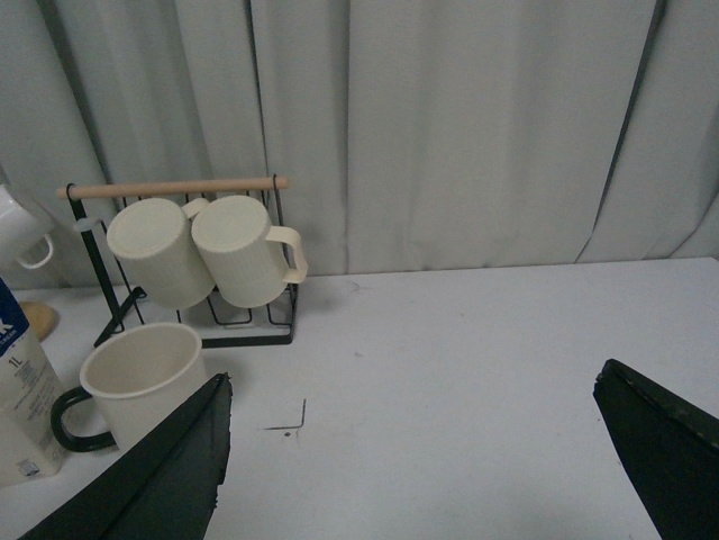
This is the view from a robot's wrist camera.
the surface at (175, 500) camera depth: 75 millimetres
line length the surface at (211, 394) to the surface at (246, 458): 340 millimetres
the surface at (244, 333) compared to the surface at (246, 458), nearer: The surface at (246, 458)
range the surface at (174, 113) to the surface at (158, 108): 16 millimetres
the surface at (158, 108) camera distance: 488 millimetres
